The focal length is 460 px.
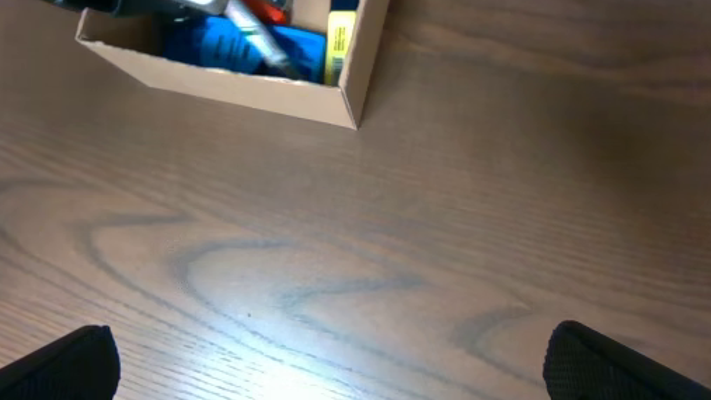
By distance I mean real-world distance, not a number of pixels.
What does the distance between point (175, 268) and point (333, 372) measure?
15.4 centimetres

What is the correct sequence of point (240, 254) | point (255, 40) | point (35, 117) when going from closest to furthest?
1. point (255, 40)
2. point (240, 254)
3. point (35, 117)

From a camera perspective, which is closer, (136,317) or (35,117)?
(136,317)

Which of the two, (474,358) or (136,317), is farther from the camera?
(136,317)

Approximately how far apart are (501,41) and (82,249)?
396 millimetres

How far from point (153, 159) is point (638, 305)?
0.40 meters

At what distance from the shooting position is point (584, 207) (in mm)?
354

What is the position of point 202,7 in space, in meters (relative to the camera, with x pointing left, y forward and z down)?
(0.071, 0.206, -0.090)

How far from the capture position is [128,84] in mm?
394

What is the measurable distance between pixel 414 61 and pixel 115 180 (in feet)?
0.91

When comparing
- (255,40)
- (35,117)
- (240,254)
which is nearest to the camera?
(255,40)

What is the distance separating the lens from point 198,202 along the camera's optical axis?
0.38 m

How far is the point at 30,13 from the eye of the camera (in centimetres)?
41.1

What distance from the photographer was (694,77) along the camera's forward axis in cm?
35.7

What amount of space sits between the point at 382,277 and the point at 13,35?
414 mm

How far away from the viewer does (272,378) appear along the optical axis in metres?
0.36

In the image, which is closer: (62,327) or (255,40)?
(255,40)

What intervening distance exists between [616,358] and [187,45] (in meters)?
0.38

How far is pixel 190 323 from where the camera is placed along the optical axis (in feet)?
1.21

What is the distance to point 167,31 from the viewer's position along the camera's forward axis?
372mm

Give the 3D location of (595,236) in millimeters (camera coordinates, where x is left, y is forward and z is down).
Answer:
(-179, 351, 27)

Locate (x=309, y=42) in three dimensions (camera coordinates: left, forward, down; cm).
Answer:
(3.8, 36.2, -12.7)

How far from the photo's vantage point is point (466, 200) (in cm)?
36.2
